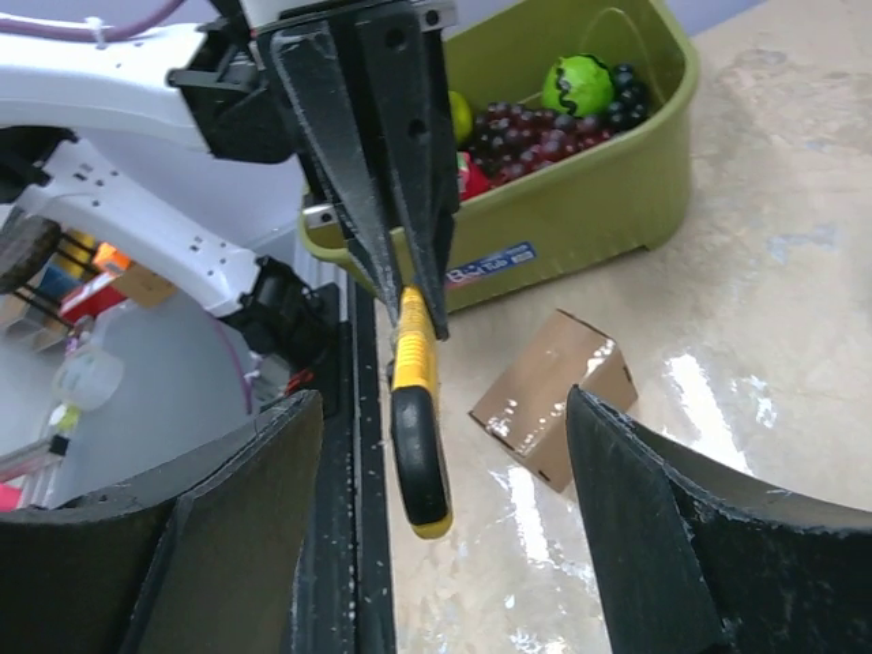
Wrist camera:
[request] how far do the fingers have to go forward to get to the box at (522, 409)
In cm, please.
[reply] 13.1
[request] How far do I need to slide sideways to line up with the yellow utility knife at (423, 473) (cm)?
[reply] 0.3 left
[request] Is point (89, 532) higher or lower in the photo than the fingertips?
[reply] lower
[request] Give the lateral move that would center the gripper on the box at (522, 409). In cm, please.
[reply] 5.7 right
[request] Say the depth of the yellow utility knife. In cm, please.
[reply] 11.0
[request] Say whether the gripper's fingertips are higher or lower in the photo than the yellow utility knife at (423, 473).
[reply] higher
